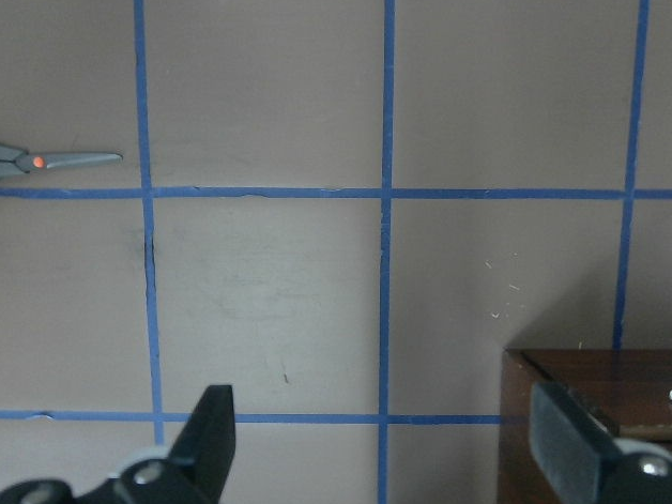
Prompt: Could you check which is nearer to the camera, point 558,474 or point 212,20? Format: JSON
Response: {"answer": "point 558,474"}

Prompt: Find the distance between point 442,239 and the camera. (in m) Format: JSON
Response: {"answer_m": 0.499}

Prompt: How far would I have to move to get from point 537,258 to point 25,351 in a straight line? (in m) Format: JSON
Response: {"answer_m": 0.539}

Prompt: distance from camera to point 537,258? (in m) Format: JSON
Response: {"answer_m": 0.498}

